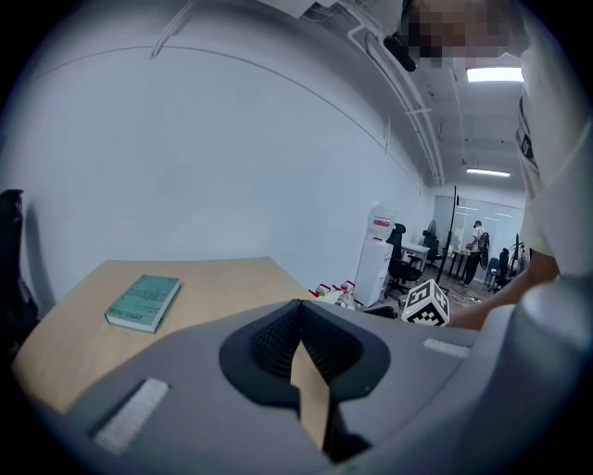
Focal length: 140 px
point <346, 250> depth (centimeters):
142.6
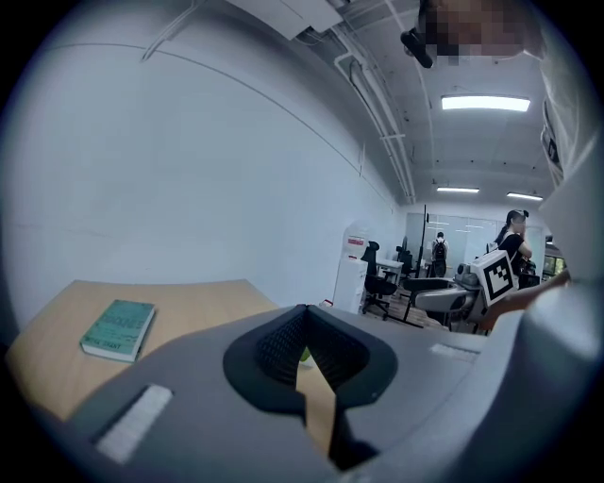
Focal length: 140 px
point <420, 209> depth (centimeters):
376.5
